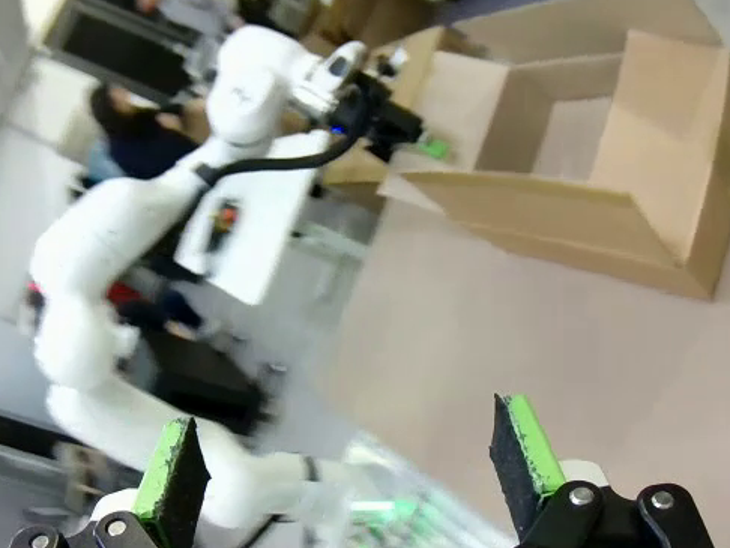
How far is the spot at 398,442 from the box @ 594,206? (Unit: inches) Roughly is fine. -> 20 inches.
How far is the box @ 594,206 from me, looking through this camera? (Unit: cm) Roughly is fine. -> 45 centimetres.
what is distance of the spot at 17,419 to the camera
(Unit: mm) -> 4871 millimetres.
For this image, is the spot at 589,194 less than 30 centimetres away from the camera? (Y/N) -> N.
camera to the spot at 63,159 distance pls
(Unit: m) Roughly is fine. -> 5.11 metres.
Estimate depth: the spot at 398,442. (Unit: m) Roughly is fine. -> 0.82 metres.
